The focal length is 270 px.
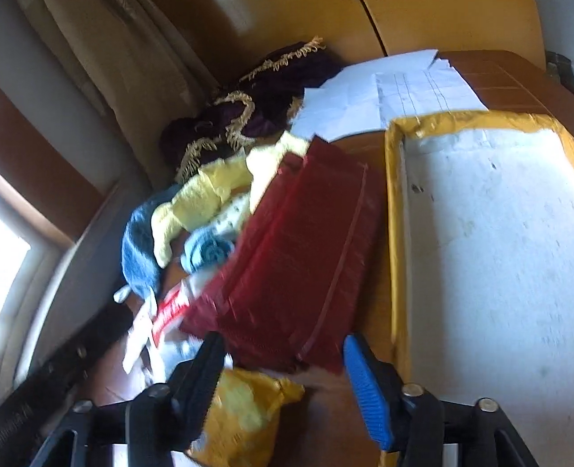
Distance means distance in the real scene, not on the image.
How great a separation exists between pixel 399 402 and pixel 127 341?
1.105ft

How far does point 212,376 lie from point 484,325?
160 mm

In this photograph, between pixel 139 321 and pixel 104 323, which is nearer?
pixel 104 323

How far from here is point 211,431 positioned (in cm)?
13.8

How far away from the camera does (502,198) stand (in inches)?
7.02

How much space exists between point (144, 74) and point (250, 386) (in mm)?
544

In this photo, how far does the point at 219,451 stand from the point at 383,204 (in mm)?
226

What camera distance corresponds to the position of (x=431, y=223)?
195mm

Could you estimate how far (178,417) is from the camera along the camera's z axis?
0.061 metres

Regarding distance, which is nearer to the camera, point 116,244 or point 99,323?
point 99,323

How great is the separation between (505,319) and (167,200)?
466 millimetres

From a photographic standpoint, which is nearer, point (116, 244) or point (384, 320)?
point (384, 320)

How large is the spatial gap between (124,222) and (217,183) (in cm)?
26.8

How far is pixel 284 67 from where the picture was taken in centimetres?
47.7

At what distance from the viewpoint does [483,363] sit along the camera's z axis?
0.394ft

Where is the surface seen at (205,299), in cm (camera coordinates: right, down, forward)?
(-4.8, 3.8, 15.2)

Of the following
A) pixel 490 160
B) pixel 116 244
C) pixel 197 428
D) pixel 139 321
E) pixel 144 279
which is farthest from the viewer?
pixel 116 244

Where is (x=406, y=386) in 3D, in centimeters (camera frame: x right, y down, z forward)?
(3.8, 4.7, 7.1)

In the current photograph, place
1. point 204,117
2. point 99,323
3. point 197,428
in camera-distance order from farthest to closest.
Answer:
1. point 204,117
2. point 99,323
3. point 197,428

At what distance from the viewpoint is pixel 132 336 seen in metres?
0.268

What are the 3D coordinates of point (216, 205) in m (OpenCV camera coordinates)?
(-0.079, -0.032, 0.300)

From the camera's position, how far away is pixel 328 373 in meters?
0.167

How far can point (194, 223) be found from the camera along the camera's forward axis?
29.0 cm
